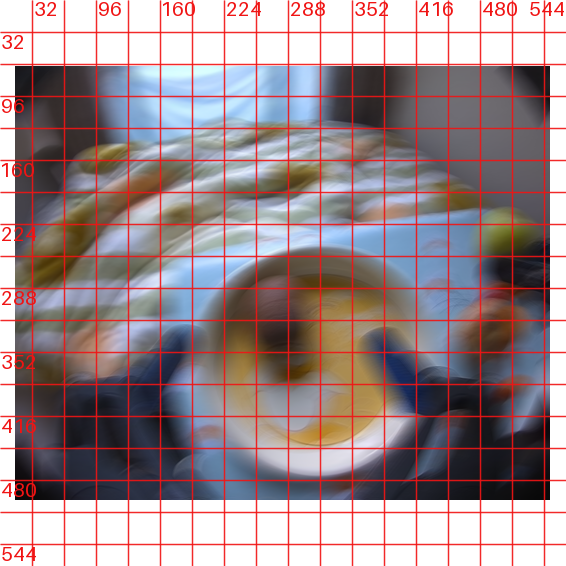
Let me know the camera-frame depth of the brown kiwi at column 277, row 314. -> roughly 15.2 centimeters
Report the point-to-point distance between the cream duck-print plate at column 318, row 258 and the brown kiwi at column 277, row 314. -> roughly 7.4 centimeters
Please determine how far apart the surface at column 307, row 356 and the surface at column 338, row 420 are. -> roughly 6.5 centimeters
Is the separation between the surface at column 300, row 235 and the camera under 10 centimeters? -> nope
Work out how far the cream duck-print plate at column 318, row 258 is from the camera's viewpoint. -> roughly 19.7 centimeters
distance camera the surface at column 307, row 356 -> roughly 17.1 centimeters
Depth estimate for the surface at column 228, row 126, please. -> roughly 77.6 centimeters
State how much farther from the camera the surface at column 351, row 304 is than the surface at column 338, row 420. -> roughly 5.2 centimeters
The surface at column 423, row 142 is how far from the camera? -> roughly 75.9 centimeters
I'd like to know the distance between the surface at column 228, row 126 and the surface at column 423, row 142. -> roughly 105.0 centimeters
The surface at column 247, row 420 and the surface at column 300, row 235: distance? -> roughly 21.8 centimeters
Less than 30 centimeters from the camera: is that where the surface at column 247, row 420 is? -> yep
